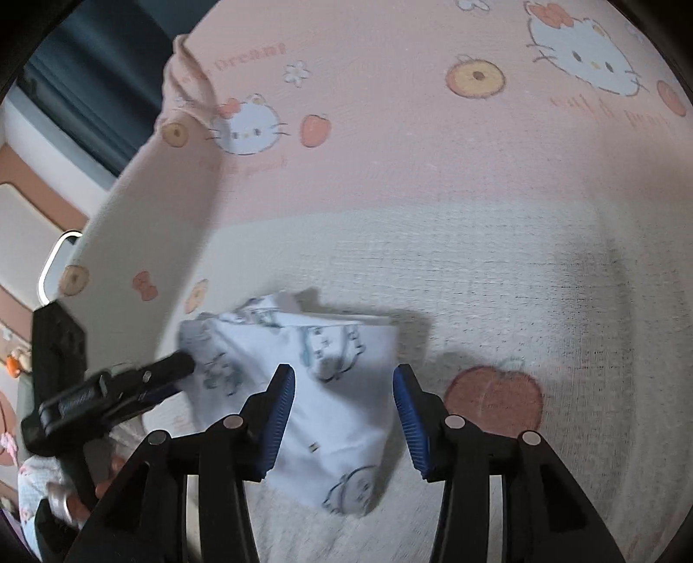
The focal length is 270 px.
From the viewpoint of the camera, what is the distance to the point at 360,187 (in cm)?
25.4

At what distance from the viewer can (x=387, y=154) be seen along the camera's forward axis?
0.25 meters

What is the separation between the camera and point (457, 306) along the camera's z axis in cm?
15.6

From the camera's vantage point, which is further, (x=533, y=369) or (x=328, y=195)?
(x=328, y=195)

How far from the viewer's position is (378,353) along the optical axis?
5.60 inches

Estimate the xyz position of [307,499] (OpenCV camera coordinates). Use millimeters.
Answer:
(-23, 127, 126)

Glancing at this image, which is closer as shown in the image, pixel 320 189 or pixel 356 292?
pixel 356 292

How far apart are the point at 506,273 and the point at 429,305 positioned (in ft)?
0.18

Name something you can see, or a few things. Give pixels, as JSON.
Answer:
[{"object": "dark curtain", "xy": [87, 87]}]

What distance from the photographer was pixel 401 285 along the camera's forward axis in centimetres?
18.3

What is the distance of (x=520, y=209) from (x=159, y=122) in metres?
0.59

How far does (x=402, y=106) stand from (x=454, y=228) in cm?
19.1

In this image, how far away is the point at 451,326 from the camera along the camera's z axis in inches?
6.03

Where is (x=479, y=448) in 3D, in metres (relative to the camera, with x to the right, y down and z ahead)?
(0.039, 0.046, 0.061)

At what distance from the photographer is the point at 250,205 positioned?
0.36 metres

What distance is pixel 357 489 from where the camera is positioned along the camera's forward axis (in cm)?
12.0

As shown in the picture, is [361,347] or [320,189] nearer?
[361,347]

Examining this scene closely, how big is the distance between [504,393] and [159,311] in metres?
0.50
